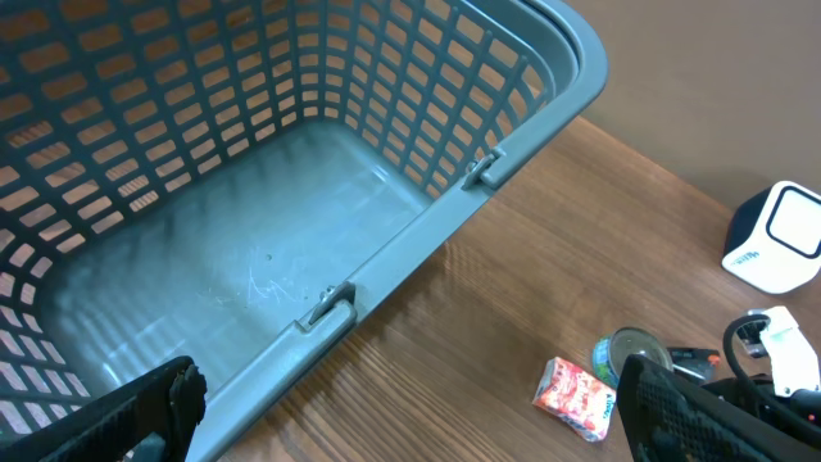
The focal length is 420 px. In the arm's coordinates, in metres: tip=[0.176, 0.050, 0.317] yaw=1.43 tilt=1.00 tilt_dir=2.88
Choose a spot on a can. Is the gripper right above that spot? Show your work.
Can: at (631, 340)
Going straight down, the gripper lands at: (339, 450)
Offset right in the image ≈ 0.303 m
Offset up in the image ≈ 0.110 m
Image right, in the arm's axes = (cos(yaw), sin(yaw)) = (cos(1.43), sin(1.43)) = (0.140, 0.990)
Image up, in the arm's axes = (-sin(yaw), cos(yaw)) = (-0.990, 0.140)
Move = offset right · image right + offset up · image up = 0.303 · (0.140, 0.990) + 0.110 · (-0.990, 0.140) = (-0.066, 0.315) m
Target = tip + move = (0.176, 0.050) + (-0.066, 0.315) = (0.110, 0.365) m
Distance to move = √((-0.066)² + 0.315²) = 0.322 m
Lined up (within 0.02 m)? 0.322 ≥ 0.02, so no
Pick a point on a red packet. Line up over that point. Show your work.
Red packet: at (574, 397)
Going straight down, the gripper lands at: (339, 450)
Offset right in the image ≈ 0.222 m
Offset up in the image ≈ 0.049 m
Image right, in the arm's axes = (cos(yaw), sin(yaw)) = (cos(1.43), sin(1.43)) = (0.140, 0.990)
Image up, in the arm's axes = (-sin(yaw), cos(yaw)) = (-0.990, 0.140)
Move = offset right · image right + offset up · image up = 0.222 · (0.140, 0.990) + 0.049 · (-0.990, 0.140) = (-0.017, 0.227) m
Target = tip + move = (0.176, 0.050) + (-0.017, 0.227) = (0.159, 0.277) m
Distance to move = √((-0.017)² + 0.227²) = 0.228 m
Lined up before moving (within 0.02 m)? 0.228 ≥ 0.02, so no
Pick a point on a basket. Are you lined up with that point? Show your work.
Basket: at (261, 145)
Going straight down, the gripper lands at: (339, 450)
Offset right in the image ≈ -0.120 m
Offset up in the image ≈ 0.305 m
Image right, in the arm's axes = (cos(yaw), sin(yaw)) = (cos(1.43), sin(1.43)) = (0.140, 0.990)
Image up, in the arm's axes = (-sin(yaw), cos(yaw)) = (-0.990, 0.140)
Move = offset right · image right + offset up · image up = -0.120 · (0.140, 0.990) + 0.305 · (-0.990, 0.140) = (-0.319, -0.076) m
Target = tip + move = (0.176, 0.050) + (-0.319, -0.076) = (-0.143, -0.026) m
Distance to move = √((-0.319)² + (-0.076)²) = 0.328 m
Lined up (within 0.02 m)? 0.328 ≥ 0.02, so no
